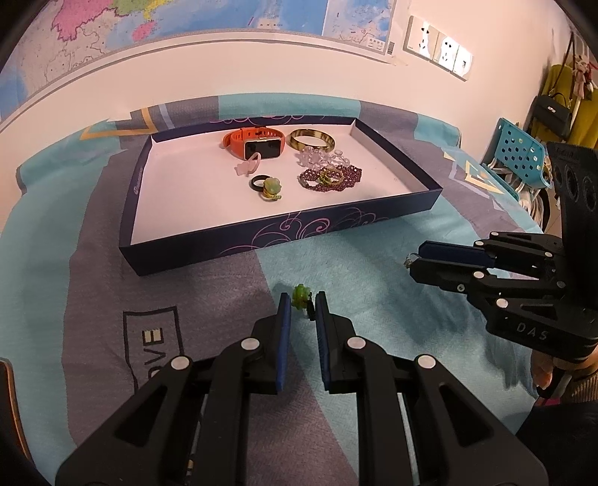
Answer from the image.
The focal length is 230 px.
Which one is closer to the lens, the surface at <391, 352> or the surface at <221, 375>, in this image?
The surface at <221, 375>
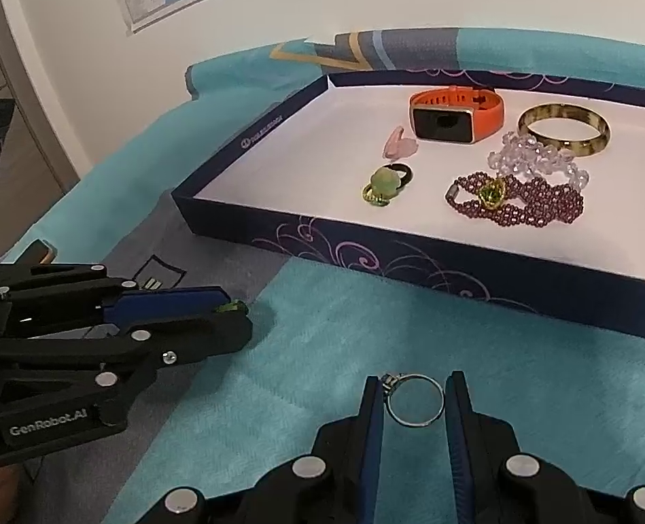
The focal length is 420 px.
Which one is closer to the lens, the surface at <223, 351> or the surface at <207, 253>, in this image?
The surface at <223, 351>
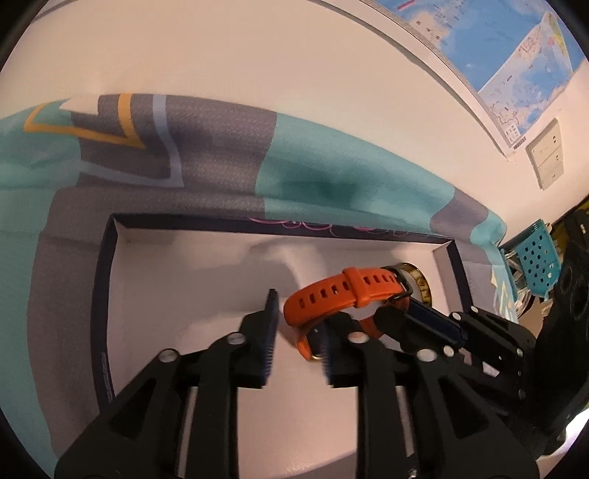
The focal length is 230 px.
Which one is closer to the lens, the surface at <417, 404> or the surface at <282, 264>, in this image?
The surface at <417, 404>
